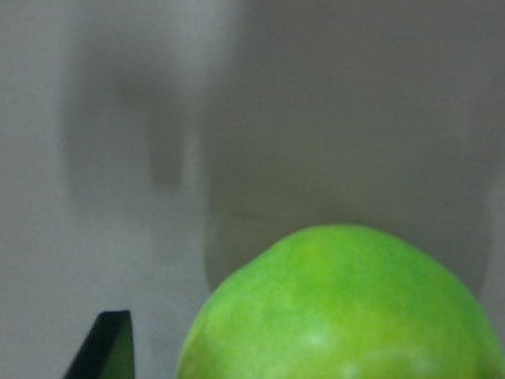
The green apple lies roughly 19 mm from the fingertips.
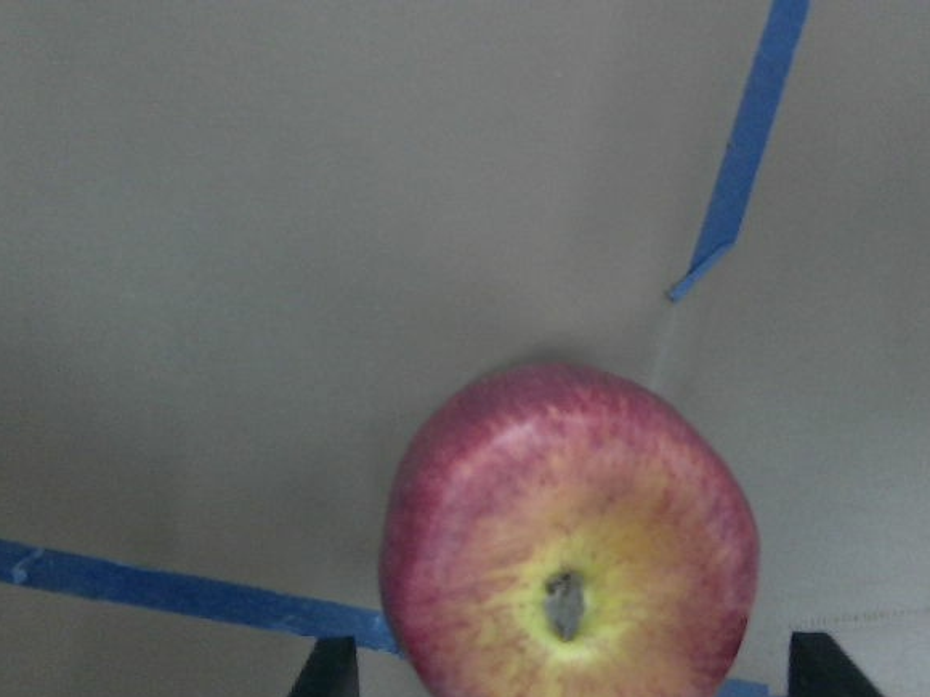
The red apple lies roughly 39 mm from the fingertips.
